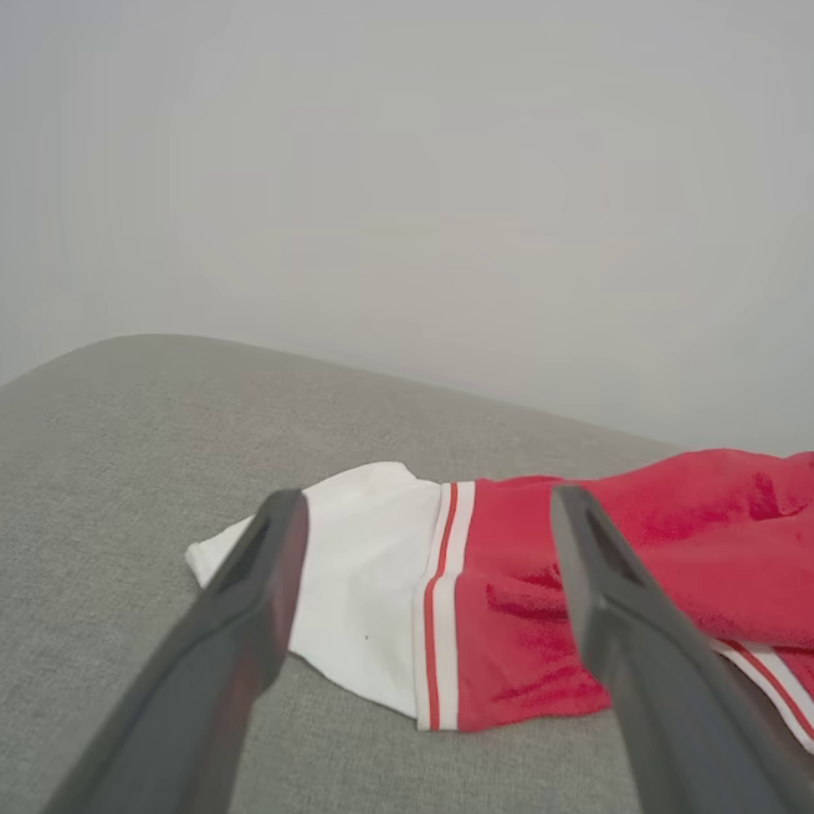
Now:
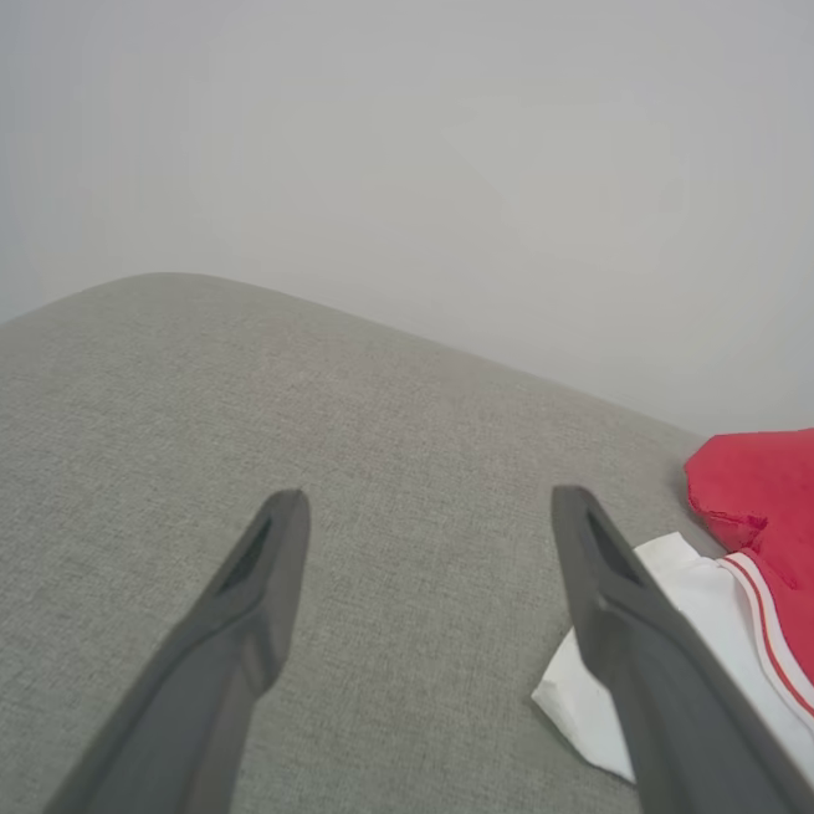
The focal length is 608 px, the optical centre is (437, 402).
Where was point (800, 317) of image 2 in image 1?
[762, 317]
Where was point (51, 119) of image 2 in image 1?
[3, 192]
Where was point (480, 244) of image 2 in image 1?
[441, 276]
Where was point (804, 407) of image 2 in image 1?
[776, 403]
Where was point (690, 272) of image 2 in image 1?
[649, 284]
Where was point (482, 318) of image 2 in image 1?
[452, 348]
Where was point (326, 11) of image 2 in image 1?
[266, 65]
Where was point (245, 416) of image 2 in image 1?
[214, 481]
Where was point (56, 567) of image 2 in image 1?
[29, 662]
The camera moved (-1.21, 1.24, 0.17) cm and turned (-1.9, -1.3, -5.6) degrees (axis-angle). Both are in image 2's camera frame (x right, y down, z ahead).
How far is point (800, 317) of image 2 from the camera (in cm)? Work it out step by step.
Same point in image 1: (762, 317)
Lens distortion: small
With the camera's turn undone = (762, 317) rotated by (1.9, 1.3, 5.6) degrees = (789, 329)
Parallax in y = 329 − 317 = 12 px
Pixels from centre = 329 − 402 = -73 px
Depth = (focal length × move down − pixels from centre × move ahead) / parallax = (608 × 1.24 − (-73) × 0.17) / 12 = (753.92 − (-12.41)) / 12 = 766.33 / 12 = 63.9 cm
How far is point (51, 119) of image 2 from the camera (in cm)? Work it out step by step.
Same point in image 1: (3, 192)
Lens distortion: too large to triangulate
Estimated depth ≈ 64.5 cm
